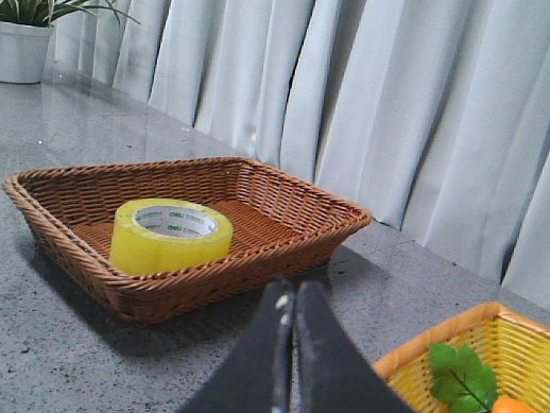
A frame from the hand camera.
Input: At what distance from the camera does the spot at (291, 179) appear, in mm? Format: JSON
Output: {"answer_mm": 683}
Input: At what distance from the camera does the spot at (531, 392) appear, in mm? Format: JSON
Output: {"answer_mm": 432}
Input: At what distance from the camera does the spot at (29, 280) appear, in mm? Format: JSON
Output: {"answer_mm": 477}
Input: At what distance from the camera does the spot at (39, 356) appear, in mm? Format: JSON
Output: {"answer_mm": 392}
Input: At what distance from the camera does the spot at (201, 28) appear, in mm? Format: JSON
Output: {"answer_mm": 1058}
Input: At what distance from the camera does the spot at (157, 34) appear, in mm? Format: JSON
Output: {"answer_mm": 1173}
